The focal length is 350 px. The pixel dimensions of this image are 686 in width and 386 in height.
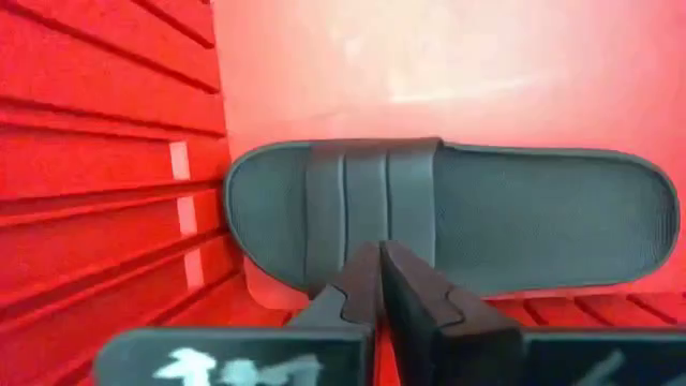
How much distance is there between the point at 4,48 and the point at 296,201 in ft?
0.471

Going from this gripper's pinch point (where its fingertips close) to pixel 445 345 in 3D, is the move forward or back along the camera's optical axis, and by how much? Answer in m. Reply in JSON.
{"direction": "back", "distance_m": 0.054}

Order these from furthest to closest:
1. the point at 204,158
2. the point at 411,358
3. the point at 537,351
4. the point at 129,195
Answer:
the point at 204,158, the point at 129,195, the point at 411,358, the point at 537,351

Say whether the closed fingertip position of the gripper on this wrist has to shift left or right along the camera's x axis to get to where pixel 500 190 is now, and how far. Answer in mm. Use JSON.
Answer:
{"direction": "right", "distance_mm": 78}

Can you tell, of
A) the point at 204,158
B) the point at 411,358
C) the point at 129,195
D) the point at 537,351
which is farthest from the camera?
the point at 204,158

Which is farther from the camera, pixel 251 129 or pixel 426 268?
pixel 251 129

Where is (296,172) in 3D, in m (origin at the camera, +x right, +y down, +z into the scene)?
(-0.030, -0.014, 0.218)

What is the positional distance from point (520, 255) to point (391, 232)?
0.075 meters

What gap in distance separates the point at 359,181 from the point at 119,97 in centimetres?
12.3

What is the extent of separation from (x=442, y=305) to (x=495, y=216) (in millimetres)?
148

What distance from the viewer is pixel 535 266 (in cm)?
19.4

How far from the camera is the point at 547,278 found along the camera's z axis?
0.633 ft

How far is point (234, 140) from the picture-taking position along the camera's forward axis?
0.778ft

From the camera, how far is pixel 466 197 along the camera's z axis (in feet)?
0.646

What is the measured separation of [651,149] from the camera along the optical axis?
19.4cm

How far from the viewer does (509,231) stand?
195 mm

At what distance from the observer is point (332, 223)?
200 mm

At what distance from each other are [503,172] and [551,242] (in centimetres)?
4.8

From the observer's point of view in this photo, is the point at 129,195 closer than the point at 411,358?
No

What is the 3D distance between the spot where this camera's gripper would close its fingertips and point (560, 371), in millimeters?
75

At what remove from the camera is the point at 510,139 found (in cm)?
20.5

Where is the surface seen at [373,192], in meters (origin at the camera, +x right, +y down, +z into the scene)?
(0.017, -0.001, 0.195)

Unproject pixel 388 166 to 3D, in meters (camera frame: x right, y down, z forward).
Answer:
(0.025, -0.015, 0.193)

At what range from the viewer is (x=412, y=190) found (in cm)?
19.1

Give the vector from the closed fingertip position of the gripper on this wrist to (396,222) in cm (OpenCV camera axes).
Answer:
(1.9, -0.3, 8.4)

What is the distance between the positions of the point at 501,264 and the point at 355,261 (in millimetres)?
142

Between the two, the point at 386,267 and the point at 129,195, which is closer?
the point at 386,267
